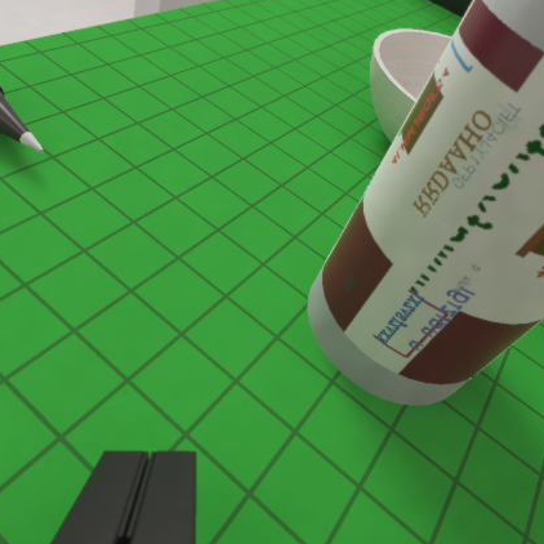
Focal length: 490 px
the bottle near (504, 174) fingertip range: 10.3 cm.
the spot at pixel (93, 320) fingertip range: 6.0 cm.
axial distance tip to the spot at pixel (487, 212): 0.7 cm.
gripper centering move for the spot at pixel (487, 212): 7.5 cm to the right, 6.2 cm up.
